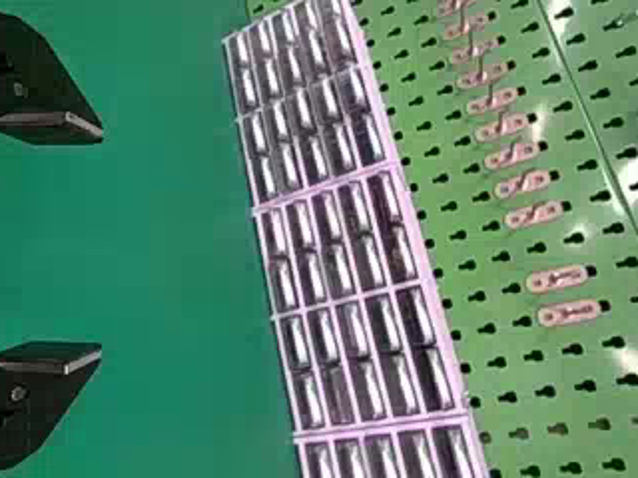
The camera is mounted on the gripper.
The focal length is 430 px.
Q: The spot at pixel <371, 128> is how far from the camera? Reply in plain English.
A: The spot at pixel <371, 128> appears at a camera distance of 61.5 centimetres.
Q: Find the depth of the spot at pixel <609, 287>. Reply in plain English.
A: In this image, the depth of the spot at pixel <609, 287> is roughly 62.3 centimetres.
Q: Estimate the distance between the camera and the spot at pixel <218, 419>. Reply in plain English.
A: The distance from the camera to the spot at pixel <218, 419> is 45.8 centimetres.
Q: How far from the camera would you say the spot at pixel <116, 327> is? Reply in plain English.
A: From the viewpoint of this photo, the spot at pixel <116, 327> is 36.3 centimetres away.
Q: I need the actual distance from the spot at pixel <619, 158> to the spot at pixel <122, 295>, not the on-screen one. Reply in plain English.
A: The 3D distance between the spot at pixel <619, 158> and the spot at pixel <122, 295> comes to 68.8 centimetres.
